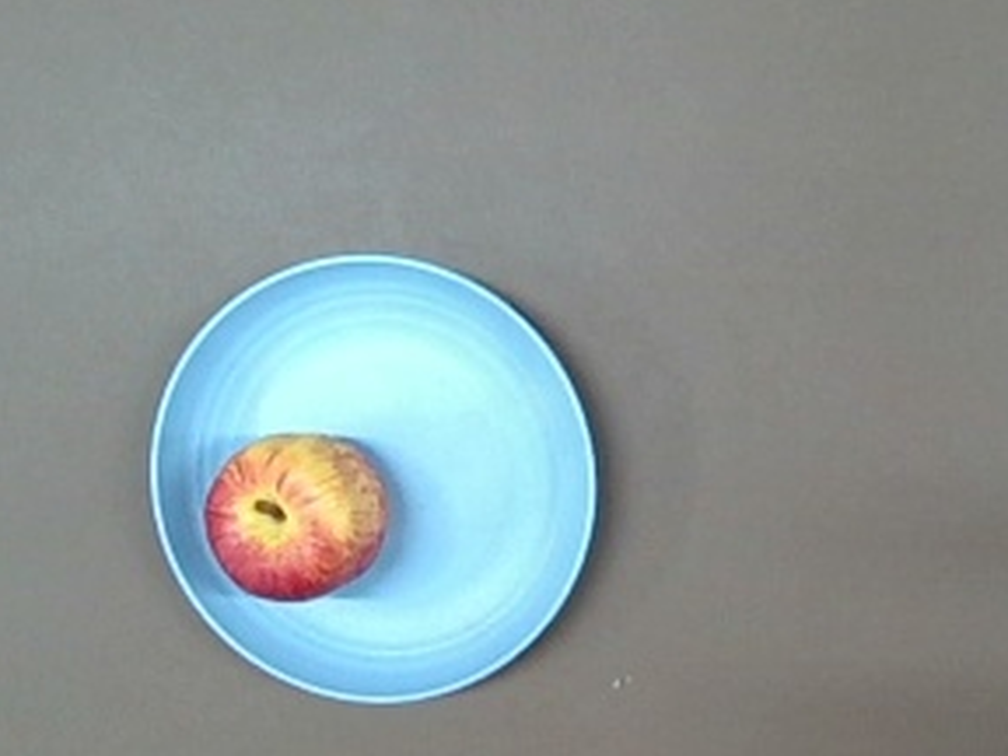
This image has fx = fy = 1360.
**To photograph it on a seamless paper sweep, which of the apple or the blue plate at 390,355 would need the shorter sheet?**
The apple.

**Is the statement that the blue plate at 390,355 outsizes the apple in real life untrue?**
No.

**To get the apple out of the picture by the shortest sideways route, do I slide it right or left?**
Left.

